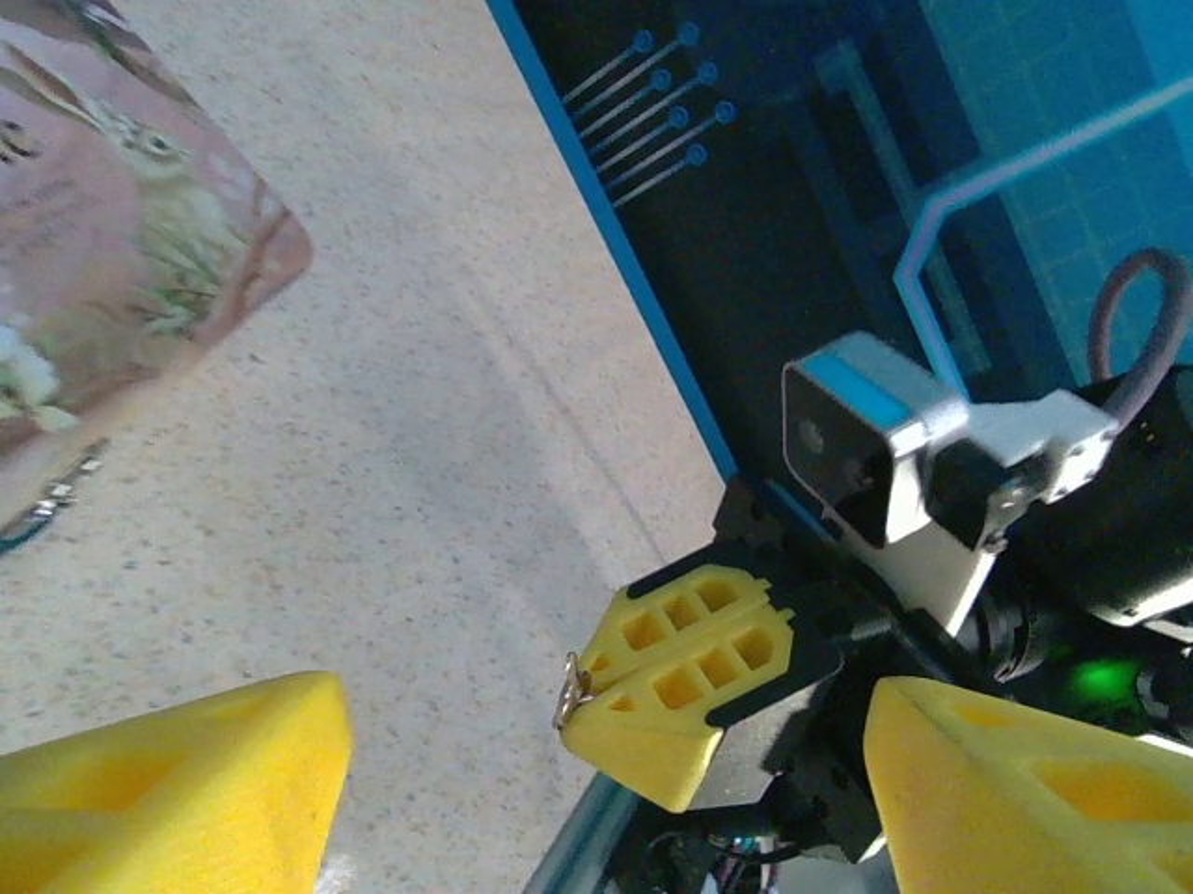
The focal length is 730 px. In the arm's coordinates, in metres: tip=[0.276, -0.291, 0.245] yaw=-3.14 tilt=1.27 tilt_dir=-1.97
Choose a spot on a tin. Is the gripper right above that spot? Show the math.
Tin: at (114, 224)
Where the gripper would land: left of the image
Gap right in the image ~ -0.060 m, after correcting for the viewing angle (in raw pixels, the point is right of the landing spot)
Gap up in the image ~ 0.151 m
Image right, in the arm's axes = (cos(yaw), sin(yaw)) = (cos(-3.14), sin(-3.14)) = (-1.000, -0.002)
Image up, in the arm's axes = (-sin(yaw), cos(yaw)) = (0.002, -1.000)
Move = gap right * image right + gap up * image up = -0.060 * (-1.000, -0.002) + 0.151 * (0.002, -1.000) = (0.060, -0.151) m
Target = tip + move = (0.276, -0.291) + (0.060, -0.151) = (0.336, -0.442) m
Distance to move = sqrt(0.060**2 + (-0.151)**2) = 0.162 m
Lined up (within 0.02 m)? 0.162 >= 0.02, so no
